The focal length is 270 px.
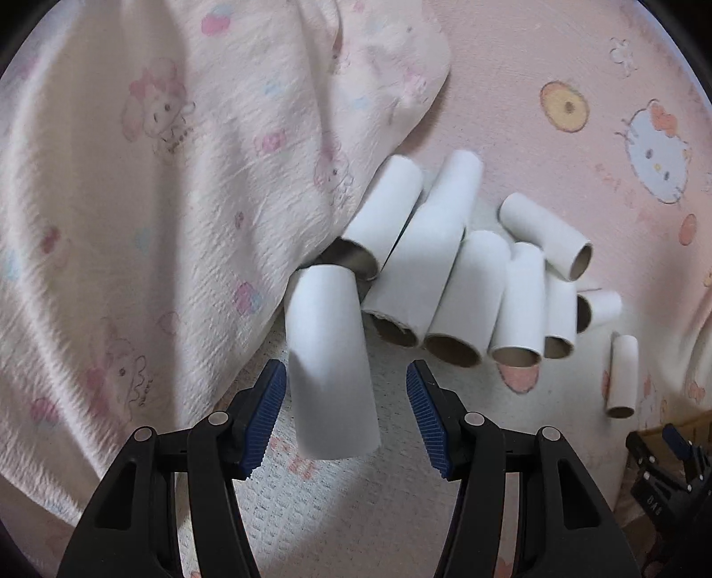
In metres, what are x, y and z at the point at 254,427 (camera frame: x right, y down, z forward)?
(-0.031, 0.041, 0.075)

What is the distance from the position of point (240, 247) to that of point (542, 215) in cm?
26.0

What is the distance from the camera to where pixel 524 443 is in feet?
0.21

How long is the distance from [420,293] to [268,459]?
138 mm

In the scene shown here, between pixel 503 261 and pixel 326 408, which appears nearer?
pixel 326 408

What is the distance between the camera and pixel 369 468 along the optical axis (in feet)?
0.49

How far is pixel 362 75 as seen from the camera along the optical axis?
0.15 metres

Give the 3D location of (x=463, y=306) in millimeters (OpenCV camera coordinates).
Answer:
(73, 7, 168)

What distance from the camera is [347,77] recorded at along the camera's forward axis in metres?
0.14

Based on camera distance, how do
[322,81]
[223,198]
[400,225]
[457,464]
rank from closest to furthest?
[457,464]
[223,198]
[322,81]
[400,225]

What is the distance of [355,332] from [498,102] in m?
0.28

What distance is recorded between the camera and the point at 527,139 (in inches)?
8.61

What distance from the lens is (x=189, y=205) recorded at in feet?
0.28

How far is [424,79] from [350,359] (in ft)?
0.79

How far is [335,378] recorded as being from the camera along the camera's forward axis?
0.12 meters

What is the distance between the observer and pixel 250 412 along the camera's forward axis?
0.255ft

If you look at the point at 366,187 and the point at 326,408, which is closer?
the point at 326,408
